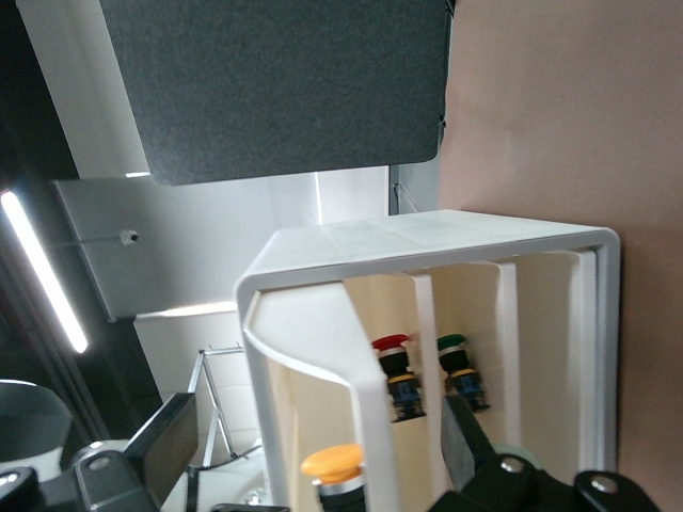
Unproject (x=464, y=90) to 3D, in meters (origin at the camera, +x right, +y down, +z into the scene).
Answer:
(0.169, -0.241, 0.582)

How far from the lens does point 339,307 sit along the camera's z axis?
24.4 cm

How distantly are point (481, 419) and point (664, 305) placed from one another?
0.201 meters

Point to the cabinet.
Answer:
[427, 235]

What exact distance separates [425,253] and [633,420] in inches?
8.50

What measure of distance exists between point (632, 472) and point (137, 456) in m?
0.378

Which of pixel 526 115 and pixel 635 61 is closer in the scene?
pixel 635 61

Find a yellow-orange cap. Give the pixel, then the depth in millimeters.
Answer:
[336, 466], 296 millimeters

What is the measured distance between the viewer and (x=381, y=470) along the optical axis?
16.8 centimetres

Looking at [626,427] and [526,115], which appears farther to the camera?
[526,115]

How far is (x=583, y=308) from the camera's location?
1.069 ft

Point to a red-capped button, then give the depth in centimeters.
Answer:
(393,363), 38.9 centimeters

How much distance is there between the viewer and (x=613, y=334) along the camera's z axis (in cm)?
32.6

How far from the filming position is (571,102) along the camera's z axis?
1.174 ft

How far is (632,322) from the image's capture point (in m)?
0.314

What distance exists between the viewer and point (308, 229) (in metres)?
0.548

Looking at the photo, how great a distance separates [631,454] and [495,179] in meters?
0.322

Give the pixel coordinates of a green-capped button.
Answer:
(457, 363)

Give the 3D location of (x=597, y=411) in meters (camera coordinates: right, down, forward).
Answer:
(0.212, 0.127, 0.345)

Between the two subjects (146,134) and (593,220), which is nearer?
(593,220)

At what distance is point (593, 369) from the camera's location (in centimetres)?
33.5
